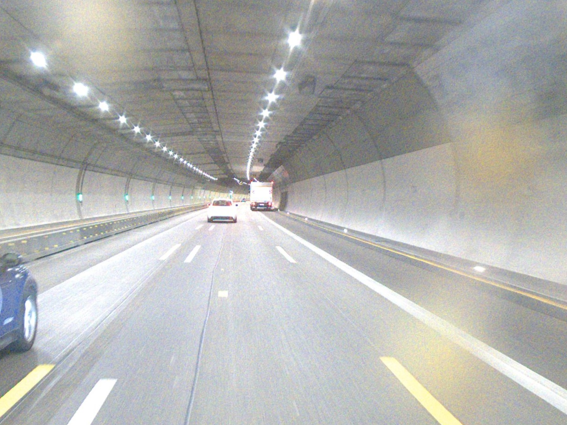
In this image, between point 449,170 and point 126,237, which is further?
point 126,237

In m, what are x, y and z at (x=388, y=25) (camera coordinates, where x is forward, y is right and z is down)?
(16.37, 2.28, -3.89)

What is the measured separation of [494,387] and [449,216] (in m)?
15.4

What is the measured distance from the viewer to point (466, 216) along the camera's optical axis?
65.4 ft

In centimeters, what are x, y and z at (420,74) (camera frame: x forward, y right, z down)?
(2045, 371, -356)

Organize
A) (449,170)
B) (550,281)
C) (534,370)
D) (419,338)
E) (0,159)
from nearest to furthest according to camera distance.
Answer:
(534,370) → (419,338) → (550,281) → (449,170) → (0,159)

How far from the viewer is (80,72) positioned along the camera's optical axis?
22.3 m

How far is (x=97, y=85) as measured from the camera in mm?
24818

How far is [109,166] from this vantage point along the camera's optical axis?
179ft

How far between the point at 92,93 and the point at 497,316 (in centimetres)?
1981

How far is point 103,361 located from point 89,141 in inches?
1517

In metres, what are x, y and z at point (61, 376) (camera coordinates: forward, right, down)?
(6.35, -1.90, 1.33)

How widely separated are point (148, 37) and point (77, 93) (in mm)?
9329

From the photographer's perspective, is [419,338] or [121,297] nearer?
[419,338]

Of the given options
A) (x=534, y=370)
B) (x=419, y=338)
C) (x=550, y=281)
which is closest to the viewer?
(x=534, y=370)

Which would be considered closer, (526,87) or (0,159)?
(526,87)

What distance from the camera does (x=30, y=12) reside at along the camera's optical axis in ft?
50.0

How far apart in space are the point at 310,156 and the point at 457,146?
106ft

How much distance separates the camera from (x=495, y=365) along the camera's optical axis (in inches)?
280

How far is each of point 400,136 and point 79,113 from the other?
1421cm

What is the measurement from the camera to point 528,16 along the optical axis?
1339 centimetres

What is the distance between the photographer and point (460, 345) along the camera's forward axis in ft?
26.6

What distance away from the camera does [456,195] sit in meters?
21.0
